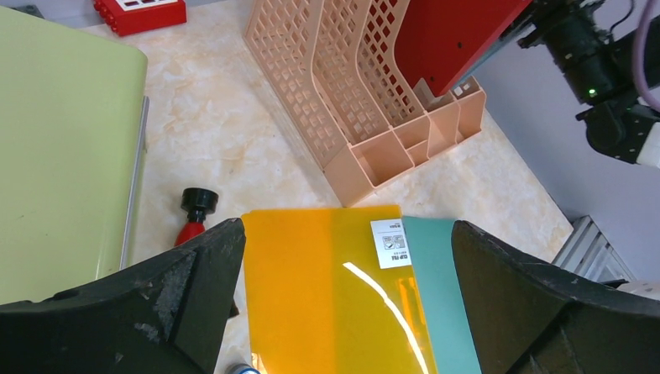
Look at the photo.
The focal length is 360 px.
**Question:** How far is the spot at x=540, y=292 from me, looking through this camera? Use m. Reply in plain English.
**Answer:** Approximately 0.078 m.

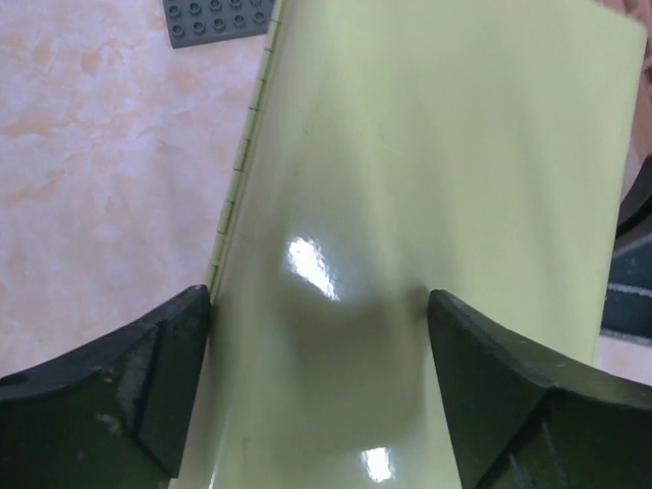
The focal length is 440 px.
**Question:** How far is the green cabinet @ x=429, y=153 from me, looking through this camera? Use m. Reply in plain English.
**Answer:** Approximately 0.154 m.

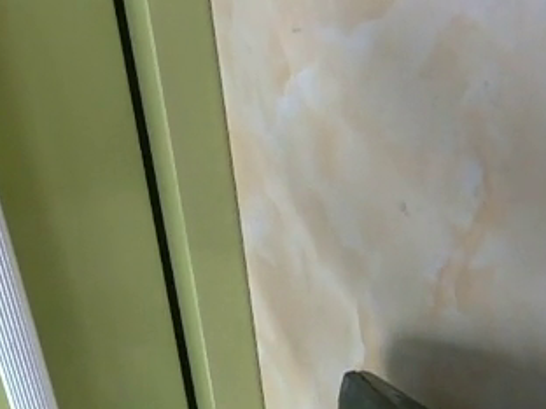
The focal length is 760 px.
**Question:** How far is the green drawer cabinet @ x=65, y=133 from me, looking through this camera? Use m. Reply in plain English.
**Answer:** Approximately 0.197 m.

